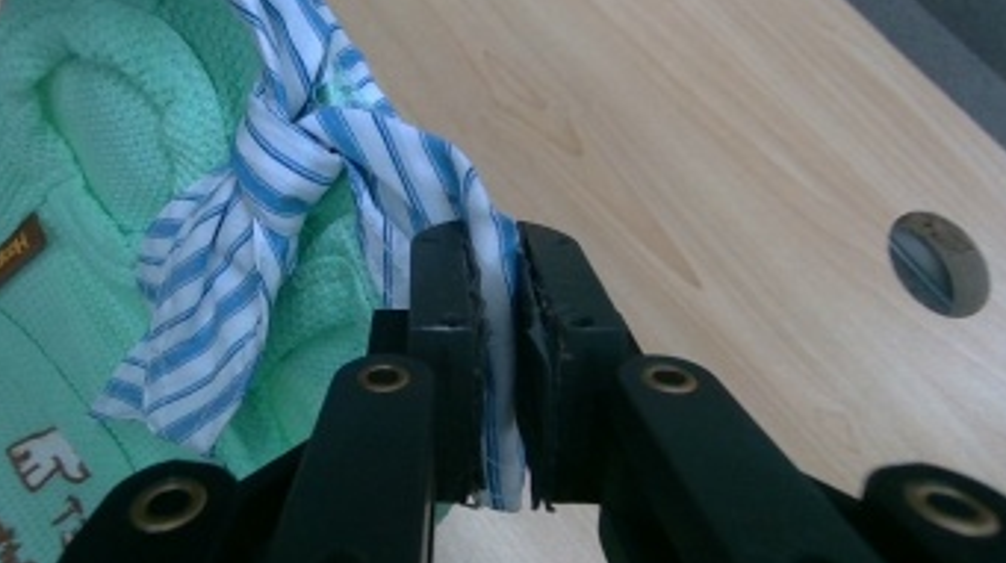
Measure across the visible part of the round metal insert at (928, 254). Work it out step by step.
Actual size ≈ 4.9 cm
Endpoints: (896, 221), (981, 307)
Size in the image = √((981 − 896)² + (307 − 221)²) = 121 px
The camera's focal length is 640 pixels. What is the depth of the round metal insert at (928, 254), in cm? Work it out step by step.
Distance = focal length × actual size ÷ size in the image = 640 × 4.9 ÷ 121 = 25.9 cm
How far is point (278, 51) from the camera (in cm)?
9.7
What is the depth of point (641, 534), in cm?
6.7
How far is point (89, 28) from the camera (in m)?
0.107
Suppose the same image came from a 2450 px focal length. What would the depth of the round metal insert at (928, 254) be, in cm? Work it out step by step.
Distance = focal length × actual size ÷ size in the image = 2450 × 4.9 ÷ 121 = 99.2 cm
